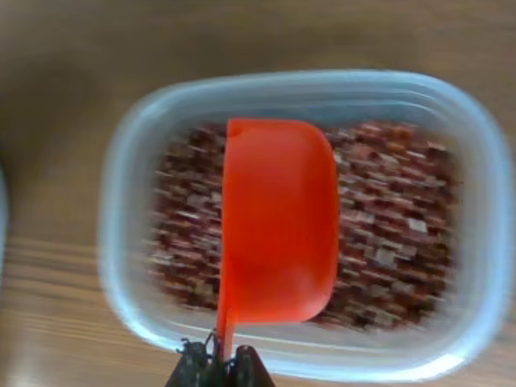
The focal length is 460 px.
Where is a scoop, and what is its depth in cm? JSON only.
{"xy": [280, 179], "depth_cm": 10.8}
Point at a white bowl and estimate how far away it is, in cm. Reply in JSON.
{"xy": [326, 97], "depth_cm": 18.7}
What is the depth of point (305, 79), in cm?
18.4
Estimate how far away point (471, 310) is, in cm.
15.9
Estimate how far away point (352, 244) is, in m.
0.198
